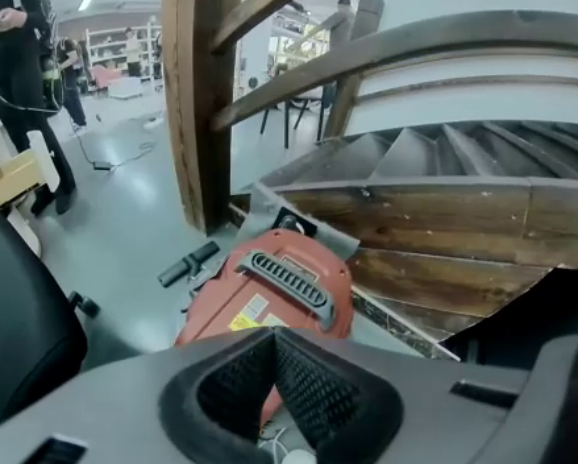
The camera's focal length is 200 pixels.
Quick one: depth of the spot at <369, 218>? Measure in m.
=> 0.53
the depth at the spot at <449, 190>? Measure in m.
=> 0.38
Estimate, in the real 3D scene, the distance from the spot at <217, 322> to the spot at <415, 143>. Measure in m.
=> 1.36
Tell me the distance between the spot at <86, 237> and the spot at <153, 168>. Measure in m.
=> 0.64
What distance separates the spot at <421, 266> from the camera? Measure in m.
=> 0.51
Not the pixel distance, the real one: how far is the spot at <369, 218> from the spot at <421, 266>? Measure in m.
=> 0.21
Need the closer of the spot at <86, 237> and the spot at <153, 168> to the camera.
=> spot at <86, 237>
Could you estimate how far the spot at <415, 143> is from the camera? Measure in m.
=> 1.06
